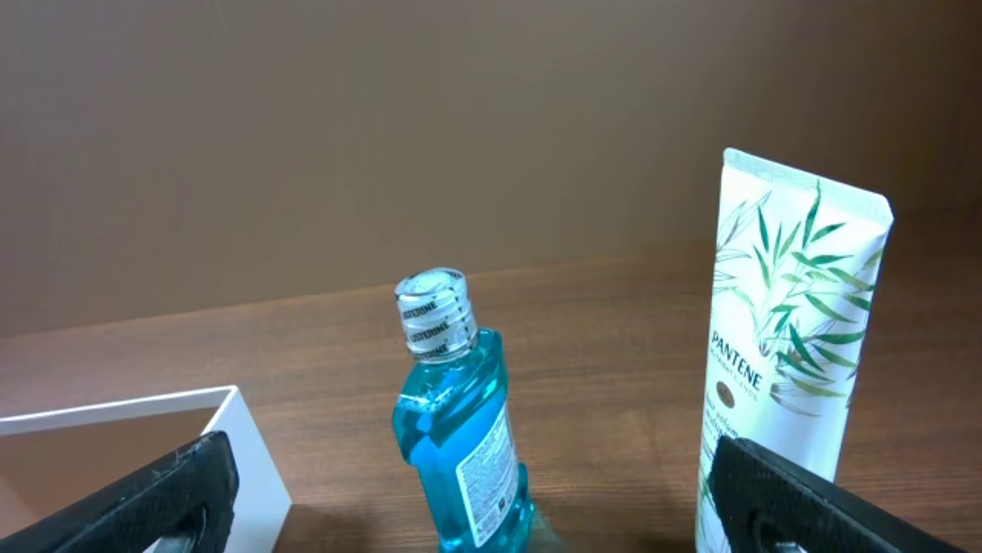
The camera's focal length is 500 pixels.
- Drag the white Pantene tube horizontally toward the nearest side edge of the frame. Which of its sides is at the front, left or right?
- right
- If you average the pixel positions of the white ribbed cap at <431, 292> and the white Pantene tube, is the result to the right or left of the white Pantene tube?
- left
